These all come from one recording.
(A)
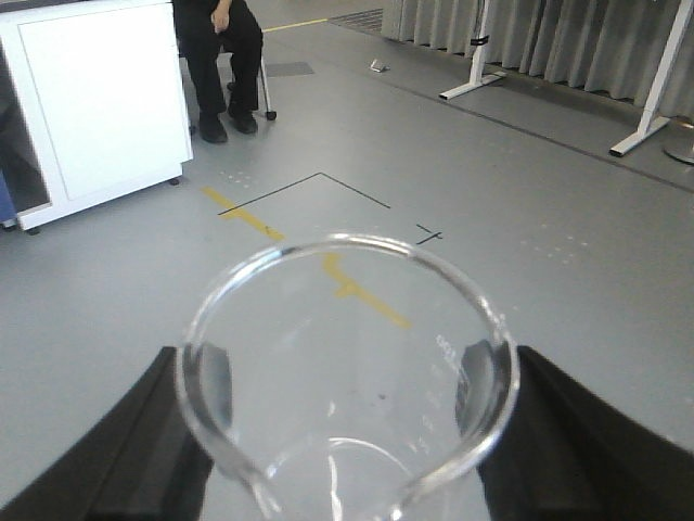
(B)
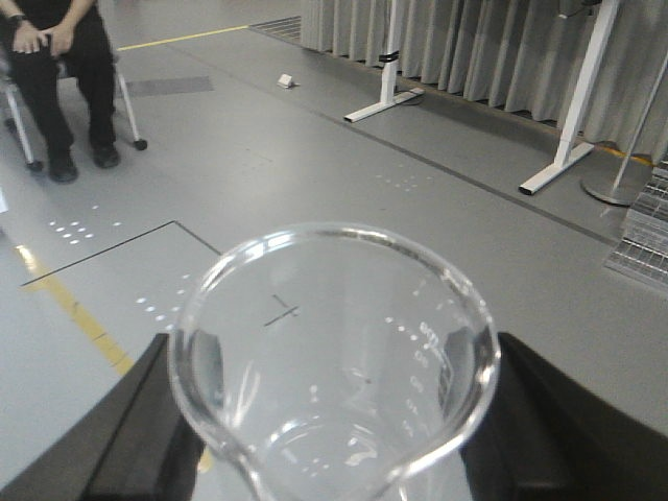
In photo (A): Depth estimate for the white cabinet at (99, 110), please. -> 188 cm
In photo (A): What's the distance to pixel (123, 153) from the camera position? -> 201 cm
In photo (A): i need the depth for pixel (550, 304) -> 171 cm
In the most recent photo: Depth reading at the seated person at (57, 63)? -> 204 cm
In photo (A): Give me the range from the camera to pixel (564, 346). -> 156 cm
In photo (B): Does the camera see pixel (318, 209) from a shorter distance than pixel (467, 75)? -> yep
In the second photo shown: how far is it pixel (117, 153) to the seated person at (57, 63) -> 43 cm
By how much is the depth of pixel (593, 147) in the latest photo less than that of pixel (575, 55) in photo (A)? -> 67 cm
